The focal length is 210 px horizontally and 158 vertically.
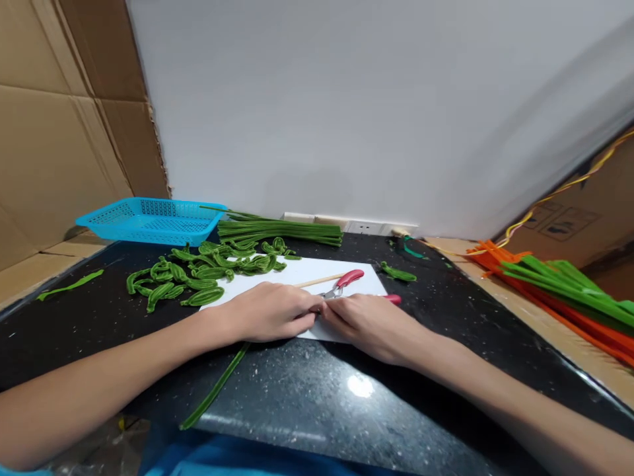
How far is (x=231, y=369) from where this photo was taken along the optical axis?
0.212 meters

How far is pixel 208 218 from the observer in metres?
0.500

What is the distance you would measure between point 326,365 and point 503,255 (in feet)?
1.531

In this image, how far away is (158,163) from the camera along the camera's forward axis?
416 mm

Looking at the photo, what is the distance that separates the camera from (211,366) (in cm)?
20.7

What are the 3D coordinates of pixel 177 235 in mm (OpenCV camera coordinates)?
(-315, -9, 409)

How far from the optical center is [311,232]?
0.513m

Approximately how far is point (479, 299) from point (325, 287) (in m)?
0.269

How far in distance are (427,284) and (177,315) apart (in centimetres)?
44.0

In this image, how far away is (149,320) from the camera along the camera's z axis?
0.237 metres

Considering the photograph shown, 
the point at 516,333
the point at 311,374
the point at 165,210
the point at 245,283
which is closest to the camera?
the point at 311,374

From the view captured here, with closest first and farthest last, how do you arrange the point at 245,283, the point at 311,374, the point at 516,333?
the point at 311,374 → the point at 245,283 → the point at 516,333

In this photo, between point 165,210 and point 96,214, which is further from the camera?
point 165,210

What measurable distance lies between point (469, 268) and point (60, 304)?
0.749 m

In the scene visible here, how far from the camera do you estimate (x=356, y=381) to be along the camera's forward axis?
0.803 feet

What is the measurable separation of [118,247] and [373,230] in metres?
0.626

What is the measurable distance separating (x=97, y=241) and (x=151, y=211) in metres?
0.173

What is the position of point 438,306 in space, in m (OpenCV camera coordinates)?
(0.190, 0.147, 0.399)

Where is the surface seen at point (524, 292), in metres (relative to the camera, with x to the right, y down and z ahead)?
(0.355, 0.129, 0.474)

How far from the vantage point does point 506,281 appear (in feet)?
1.598

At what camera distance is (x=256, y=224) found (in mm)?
475

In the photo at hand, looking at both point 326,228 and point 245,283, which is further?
point 326,228

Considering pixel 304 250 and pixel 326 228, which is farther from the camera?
pixel 326 228
